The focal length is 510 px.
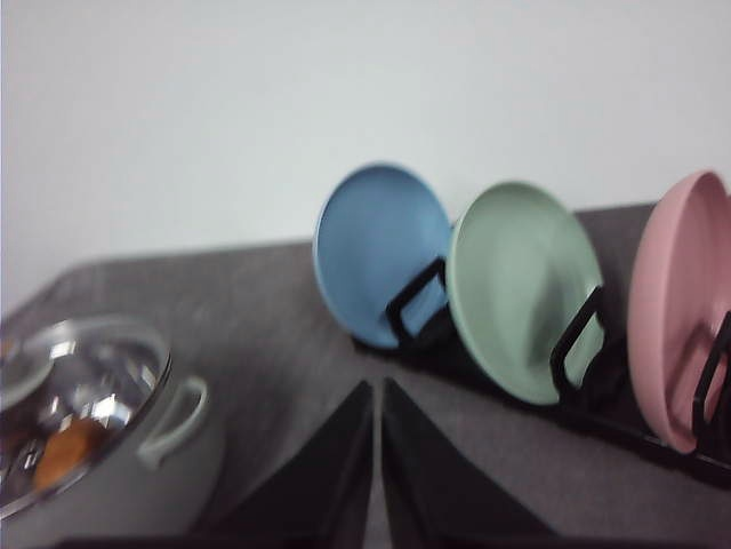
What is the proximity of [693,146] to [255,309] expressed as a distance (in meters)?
0.619

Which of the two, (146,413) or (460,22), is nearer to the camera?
(146,413)

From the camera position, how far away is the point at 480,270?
1.479ft

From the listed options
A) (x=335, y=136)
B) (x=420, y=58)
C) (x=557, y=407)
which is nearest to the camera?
(x=557, y=407)

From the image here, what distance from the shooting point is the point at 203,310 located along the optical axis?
77.4 cm

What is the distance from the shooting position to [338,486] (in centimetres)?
7.8

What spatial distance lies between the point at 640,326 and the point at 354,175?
0.309 m

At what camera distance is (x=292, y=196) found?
85.5 cm

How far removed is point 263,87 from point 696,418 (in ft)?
2.194

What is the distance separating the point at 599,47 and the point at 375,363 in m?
0.459

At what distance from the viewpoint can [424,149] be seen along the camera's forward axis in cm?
74.9

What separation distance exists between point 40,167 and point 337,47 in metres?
0.638

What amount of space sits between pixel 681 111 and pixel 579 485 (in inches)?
19.06

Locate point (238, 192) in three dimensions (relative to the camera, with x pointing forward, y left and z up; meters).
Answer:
(0.879, 0.233, 0.136)

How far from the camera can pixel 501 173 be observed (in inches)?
29.16

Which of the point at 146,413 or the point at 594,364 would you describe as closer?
the point at 146,413

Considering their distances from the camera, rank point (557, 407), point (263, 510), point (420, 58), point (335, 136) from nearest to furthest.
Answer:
point (263, 510)
point (557, 407)
point (420, 58)
point (335, 136)

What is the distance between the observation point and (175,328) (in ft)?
2.468

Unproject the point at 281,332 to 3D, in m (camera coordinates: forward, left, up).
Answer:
(0.677, 0.123, -0.078)

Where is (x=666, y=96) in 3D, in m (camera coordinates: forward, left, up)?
(0.633, -0.355, 0.215)

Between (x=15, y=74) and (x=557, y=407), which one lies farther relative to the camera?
(x=15, y=74)

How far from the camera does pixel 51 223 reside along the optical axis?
103.9 centimetres

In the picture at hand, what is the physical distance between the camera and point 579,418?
17.00 inches
